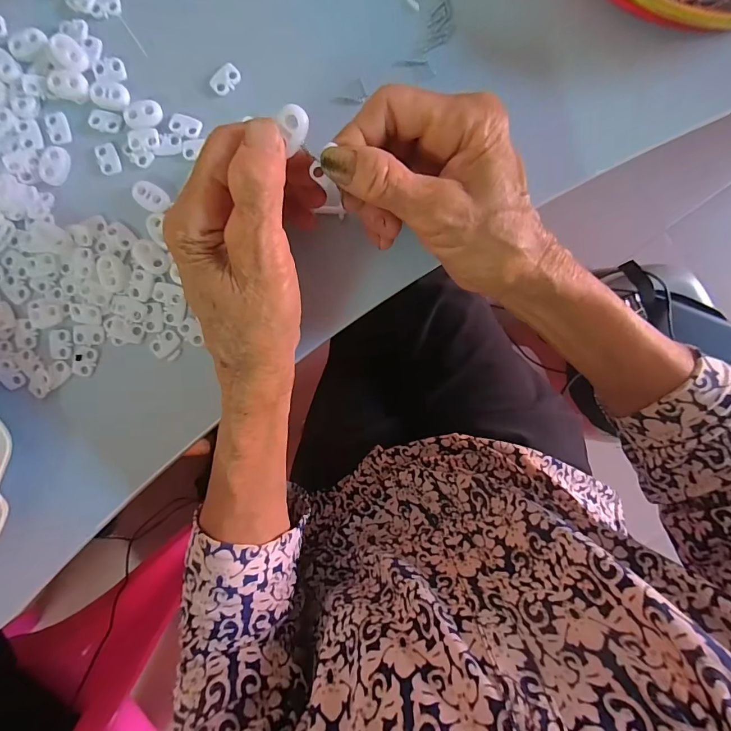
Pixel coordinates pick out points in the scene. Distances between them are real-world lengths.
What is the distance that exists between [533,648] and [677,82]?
0.330 m

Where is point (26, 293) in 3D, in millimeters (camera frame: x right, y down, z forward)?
(-207, -44, 246)

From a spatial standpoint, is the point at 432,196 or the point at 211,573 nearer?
the point at 432,196

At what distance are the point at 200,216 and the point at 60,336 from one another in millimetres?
144

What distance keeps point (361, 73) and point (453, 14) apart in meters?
0.064

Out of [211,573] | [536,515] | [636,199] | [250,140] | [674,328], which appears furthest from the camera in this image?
[636,199]

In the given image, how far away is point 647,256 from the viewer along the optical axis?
41.39 inches

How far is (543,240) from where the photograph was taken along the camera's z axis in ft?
0.634

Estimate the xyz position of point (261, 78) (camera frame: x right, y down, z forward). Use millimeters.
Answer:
(-62, -173, 242)

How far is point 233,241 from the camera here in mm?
170

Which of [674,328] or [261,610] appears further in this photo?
[674,328]

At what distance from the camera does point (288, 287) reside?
182 mm

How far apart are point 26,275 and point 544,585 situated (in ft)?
1.186

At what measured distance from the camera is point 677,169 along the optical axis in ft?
4.132

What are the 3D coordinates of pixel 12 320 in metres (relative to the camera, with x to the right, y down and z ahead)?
(-0.214, -0.027, 0.244)

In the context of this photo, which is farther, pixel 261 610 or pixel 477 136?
pixel 261 610

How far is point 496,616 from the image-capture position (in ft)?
0.716

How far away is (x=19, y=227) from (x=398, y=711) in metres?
0.331

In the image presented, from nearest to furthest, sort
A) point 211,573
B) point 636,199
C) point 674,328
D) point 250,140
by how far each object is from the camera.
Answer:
point 250,140 < point 211,573 < point 674,328 < point 636,199

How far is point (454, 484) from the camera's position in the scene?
1.061 ft

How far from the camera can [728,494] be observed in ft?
0.799

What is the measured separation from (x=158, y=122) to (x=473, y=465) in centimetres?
33.9

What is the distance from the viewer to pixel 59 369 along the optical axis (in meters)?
0.247
